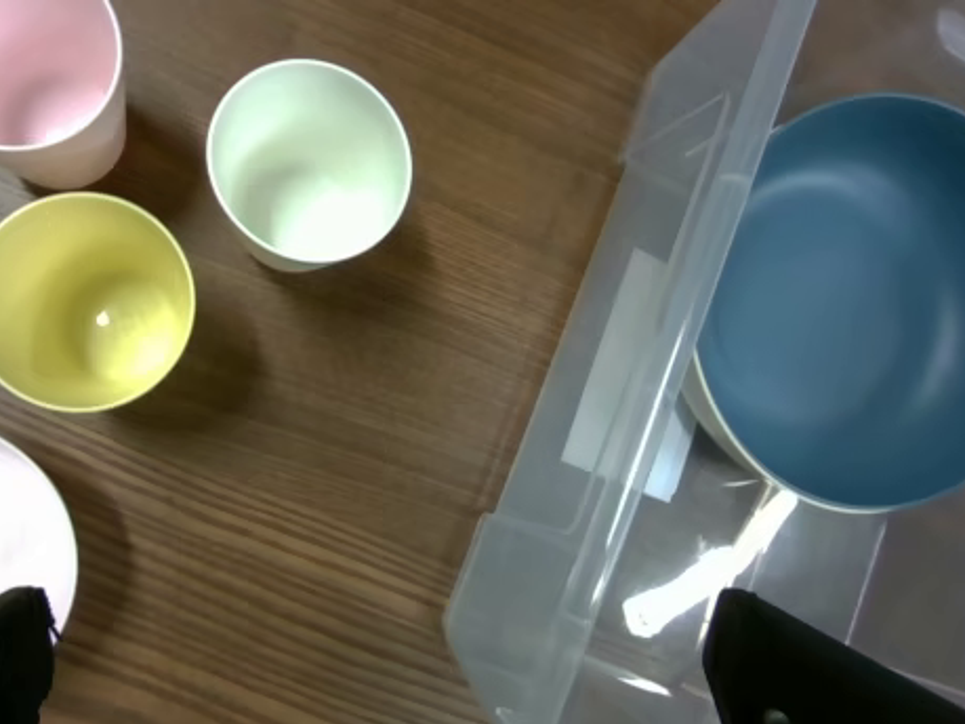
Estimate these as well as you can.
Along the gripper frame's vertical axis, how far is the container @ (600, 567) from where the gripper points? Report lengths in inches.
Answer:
3.3 inches down.
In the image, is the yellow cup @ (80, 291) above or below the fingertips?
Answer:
Above.
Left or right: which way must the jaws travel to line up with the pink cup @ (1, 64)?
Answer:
Left.
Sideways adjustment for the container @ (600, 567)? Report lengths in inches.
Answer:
2.9 inches to the right.
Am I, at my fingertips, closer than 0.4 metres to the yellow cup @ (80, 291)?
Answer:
Yes.
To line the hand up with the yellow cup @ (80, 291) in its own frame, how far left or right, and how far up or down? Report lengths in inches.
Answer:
5.4 inches to the left, 1.1 inches down.
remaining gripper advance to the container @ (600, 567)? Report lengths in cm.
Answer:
10.6 centimetres.
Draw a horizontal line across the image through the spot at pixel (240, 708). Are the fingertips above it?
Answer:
Yes.
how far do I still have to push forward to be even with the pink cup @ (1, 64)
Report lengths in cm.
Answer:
25.2 centimetres.
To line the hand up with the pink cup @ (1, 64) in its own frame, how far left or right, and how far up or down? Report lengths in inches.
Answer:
6.5 inches to the left, 2.6 inches up.
